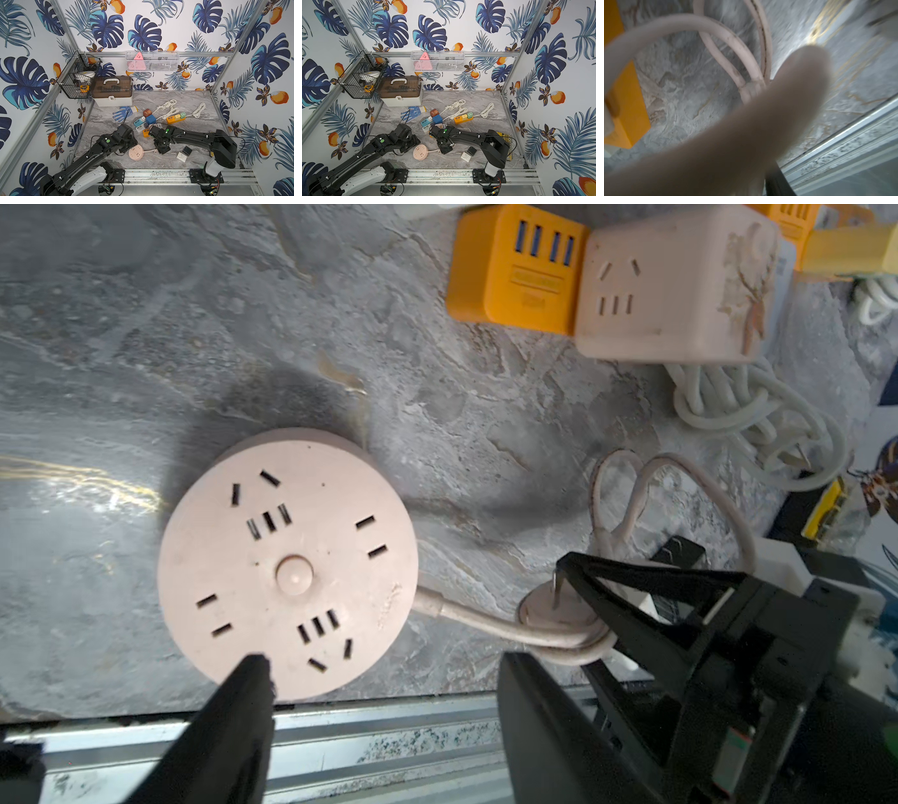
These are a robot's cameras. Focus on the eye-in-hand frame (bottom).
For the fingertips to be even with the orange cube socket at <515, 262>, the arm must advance 5.6 in.
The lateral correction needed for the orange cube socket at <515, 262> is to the right.
